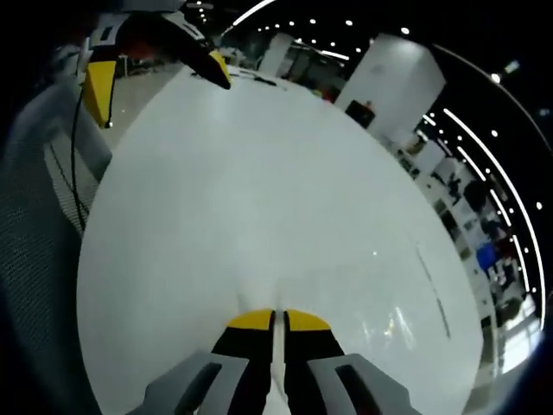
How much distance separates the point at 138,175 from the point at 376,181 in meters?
0.565

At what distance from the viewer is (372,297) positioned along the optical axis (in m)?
0.209

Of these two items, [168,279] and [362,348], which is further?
[362,348]

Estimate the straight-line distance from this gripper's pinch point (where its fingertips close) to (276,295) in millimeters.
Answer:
44

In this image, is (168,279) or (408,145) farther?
(408,145)

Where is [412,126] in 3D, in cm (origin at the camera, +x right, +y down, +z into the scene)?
(258.2, -178.7, 243.8)

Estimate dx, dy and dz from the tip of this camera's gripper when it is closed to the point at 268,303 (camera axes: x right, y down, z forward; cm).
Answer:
(-2.0, 2.3, 3.0)

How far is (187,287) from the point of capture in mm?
137

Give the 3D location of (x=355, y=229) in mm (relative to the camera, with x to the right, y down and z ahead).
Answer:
(130, 16, 285)

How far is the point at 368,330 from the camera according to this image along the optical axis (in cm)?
17.4

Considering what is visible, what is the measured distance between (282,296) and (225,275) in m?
0.059

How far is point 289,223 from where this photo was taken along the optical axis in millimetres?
231

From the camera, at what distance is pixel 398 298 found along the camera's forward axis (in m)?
0.227

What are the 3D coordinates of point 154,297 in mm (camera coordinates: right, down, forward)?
(-103, 65, 118)

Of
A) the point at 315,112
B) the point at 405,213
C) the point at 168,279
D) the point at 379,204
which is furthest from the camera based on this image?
the point at 315,112

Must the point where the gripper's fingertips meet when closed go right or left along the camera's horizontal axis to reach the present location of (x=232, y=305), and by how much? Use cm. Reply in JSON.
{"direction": "left", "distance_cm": 5.1}

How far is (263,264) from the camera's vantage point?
183 millimetres

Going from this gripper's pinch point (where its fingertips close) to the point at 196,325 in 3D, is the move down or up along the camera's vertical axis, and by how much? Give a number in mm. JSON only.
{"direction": "down", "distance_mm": 31}

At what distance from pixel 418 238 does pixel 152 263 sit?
569mm

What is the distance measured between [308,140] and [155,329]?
0.486 metres

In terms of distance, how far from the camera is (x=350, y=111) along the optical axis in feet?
7.905

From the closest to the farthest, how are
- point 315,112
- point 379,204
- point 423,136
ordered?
point 379,204, point 315,112, point 423,136

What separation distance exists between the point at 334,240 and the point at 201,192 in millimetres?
187

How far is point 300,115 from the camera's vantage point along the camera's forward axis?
0.597m

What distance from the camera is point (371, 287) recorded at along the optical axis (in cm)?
21.9

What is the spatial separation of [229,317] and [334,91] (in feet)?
13.257

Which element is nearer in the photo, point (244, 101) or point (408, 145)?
point (244, 101)
